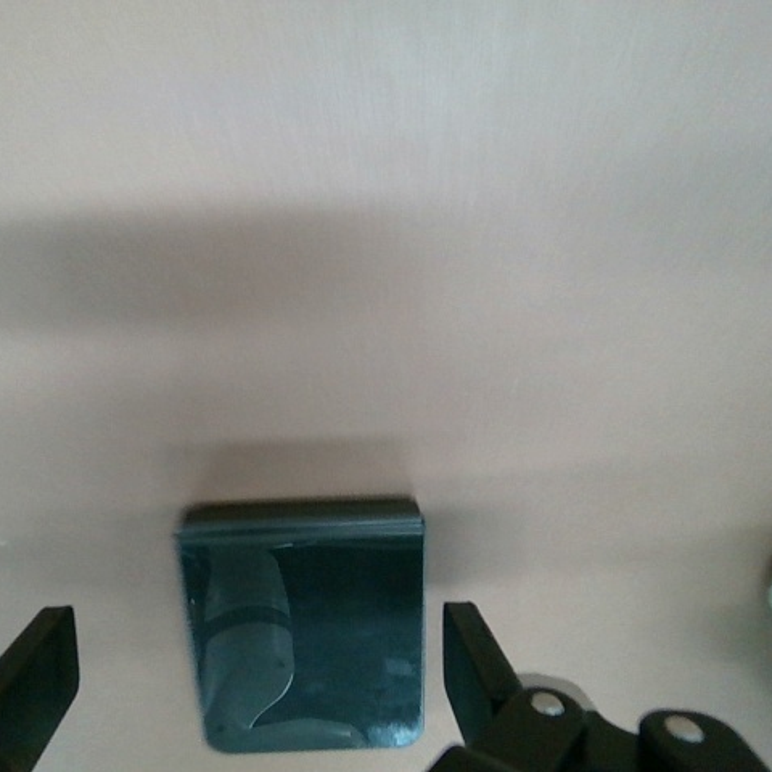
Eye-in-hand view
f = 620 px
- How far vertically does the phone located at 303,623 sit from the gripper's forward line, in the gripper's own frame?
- The gripper's vertical error to the phone located at 303,623, expressed in its own frame, is 14mm down.
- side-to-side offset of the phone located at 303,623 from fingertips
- In the left-right direction, the phone located at 303,623 is displaced from the claw by 12mm right.
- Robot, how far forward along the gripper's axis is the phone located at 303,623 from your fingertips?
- Looking down the gripper's axis, the fingertips are behind the phone located at 303,623 by 23mm.
